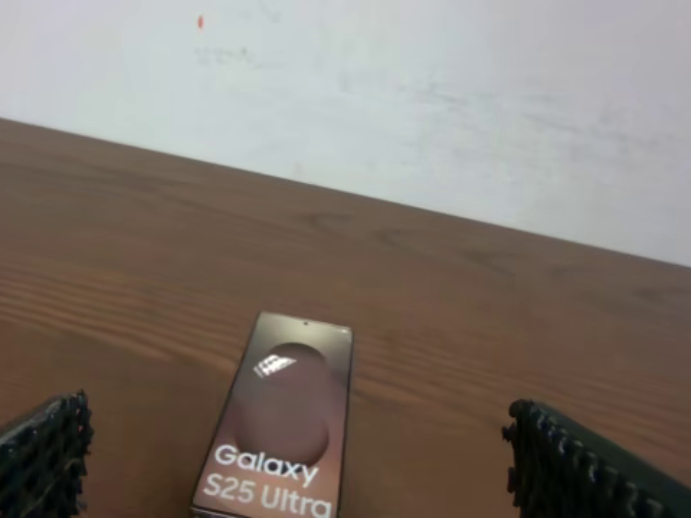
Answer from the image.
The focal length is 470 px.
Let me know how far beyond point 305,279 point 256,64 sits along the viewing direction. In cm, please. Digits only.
11.9
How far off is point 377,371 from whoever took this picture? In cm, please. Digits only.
34.9
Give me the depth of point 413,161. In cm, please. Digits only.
60.1
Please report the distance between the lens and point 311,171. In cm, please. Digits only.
61.1
